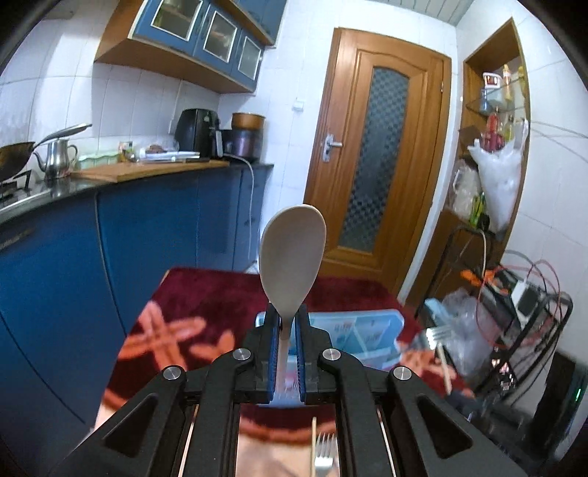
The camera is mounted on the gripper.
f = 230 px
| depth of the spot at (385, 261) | 150.0 centimeters |
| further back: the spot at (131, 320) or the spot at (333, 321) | the spot at (131, 320) |
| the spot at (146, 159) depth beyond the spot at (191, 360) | 48.9 centimeters |
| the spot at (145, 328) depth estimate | 30.7 centimeters |
